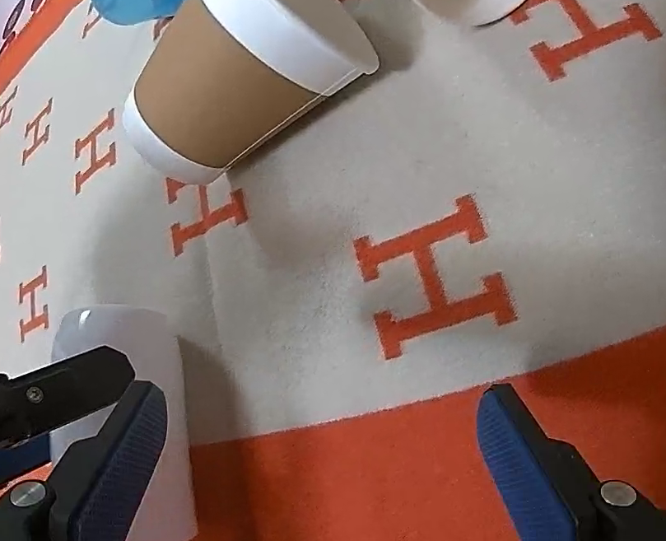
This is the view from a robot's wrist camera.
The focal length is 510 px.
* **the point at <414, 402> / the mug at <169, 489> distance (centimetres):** 9.3
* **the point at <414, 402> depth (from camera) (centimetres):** 16.2
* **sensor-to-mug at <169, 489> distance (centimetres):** 16.4
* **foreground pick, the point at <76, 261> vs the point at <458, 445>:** point at <458, 445>
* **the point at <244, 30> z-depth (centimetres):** 14.7
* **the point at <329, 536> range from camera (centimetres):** 16.7
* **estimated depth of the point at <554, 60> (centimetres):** 15.4
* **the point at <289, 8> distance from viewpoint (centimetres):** 14.2
